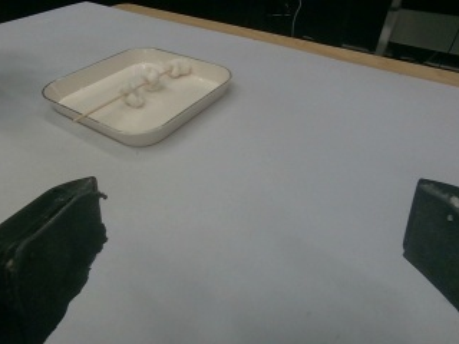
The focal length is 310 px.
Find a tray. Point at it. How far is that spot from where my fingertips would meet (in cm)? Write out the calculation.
Where the fingertips would meet: at (245, 190), depth ≈ 11.2 cm
Tray: at (132, 135), depth ≈ 24.8 cm
Forward = object depth − fingertip depth = 24.8 − 11.2 = 13.6 cm
Right of the fingertips ≈ -7.8 cm
Down from the fingertips ≈ -3.5 cm
Total distance = √(forward² + right² + down²) = √(13.6² + (-7.8)² + (-3.5)²) = 16.1 cm
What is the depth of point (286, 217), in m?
0.205
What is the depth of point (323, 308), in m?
0.159
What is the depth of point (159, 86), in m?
0.343
